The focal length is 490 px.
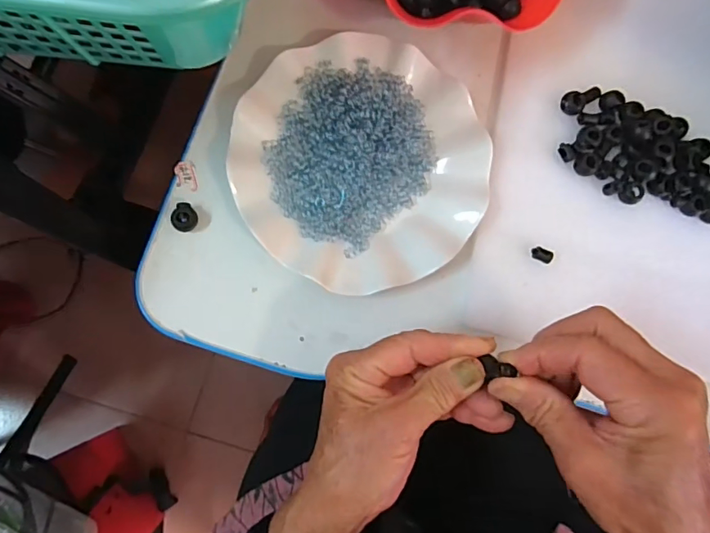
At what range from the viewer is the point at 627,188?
37.1 centimetres

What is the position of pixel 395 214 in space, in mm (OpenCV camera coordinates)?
(30, -39, 359)

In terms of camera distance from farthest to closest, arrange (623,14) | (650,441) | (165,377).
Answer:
(165,377)
(623,14)
(650,441)

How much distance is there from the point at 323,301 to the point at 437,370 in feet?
0.346

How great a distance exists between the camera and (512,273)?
1.179 feet

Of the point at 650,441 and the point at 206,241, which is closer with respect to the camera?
the point at 650,441

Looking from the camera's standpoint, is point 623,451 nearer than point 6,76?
Yes

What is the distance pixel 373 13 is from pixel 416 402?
298mm

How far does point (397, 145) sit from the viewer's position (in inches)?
13.91

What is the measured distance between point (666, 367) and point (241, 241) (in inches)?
10.37

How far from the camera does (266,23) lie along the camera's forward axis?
375mm

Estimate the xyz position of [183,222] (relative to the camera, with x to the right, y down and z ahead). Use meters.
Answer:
(-0.120, -0.031, 0.338)

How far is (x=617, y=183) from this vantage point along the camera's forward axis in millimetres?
369

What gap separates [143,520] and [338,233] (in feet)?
2.511

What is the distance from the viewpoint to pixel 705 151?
1.256ft

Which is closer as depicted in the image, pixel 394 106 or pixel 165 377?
pixel 394 106

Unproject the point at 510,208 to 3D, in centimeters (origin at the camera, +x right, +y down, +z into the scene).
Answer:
(11.8, -4.4, 36.9)

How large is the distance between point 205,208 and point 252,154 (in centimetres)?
5.2

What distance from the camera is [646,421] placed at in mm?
215

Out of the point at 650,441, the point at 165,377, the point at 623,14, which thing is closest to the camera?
the point at 650,441

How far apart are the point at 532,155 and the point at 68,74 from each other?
0.401 meters

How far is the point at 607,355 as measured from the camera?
0.228m

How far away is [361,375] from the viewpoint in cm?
27.3
